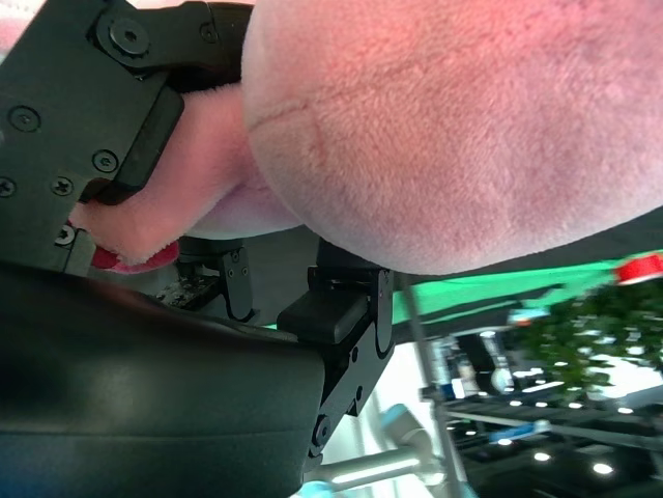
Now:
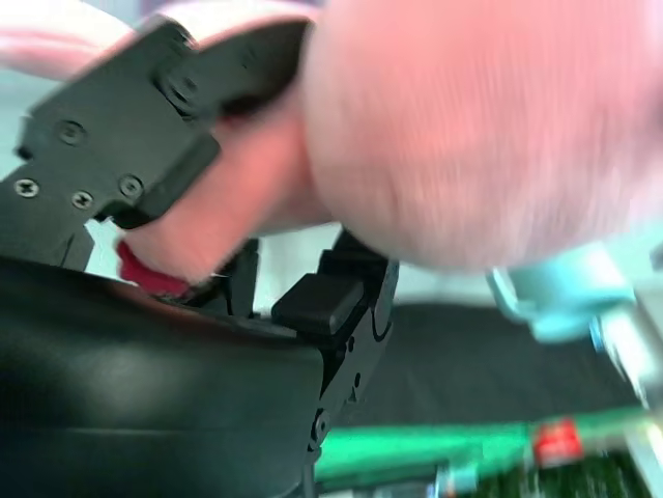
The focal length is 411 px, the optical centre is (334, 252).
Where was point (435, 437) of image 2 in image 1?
[527, 277]
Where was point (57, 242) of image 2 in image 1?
on the gripper
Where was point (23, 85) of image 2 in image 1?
out of view
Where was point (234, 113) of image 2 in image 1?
moved
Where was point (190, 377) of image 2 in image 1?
on the gripper
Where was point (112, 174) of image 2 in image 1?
moved
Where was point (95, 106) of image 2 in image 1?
moved
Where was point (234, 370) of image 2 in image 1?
on the gripper
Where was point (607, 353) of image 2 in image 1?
out of view
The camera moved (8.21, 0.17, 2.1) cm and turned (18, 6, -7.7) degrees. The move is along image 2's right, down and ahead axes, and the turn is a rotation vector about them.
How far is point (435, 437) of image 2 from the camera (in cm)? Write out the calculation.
Same point in image 1: (527, 277)
Lens distortion: small
With the camera's turn undone = (527, 277) rotated by (-18, -6, 7.7) degrees = (476, 434)
Disparity in x = 476 − 435 = 41 px
Pixels from centre = 476 − 334 = 142 px
Depth = (focal length × move right − pixels from centre × move ahead) ÷ disparity = (411 × 8.21 − 142 × 2.1) ÷ 41 = (3374.31 − 298.2) ÷ 41 = 3076.11 ÷ 41 = 75.0 cm
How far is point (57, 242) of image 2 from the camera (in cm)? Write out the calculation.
Same point in image 1: it moves with the camera, so can't triangulate
Estimated depth ≈ 6.3 cm
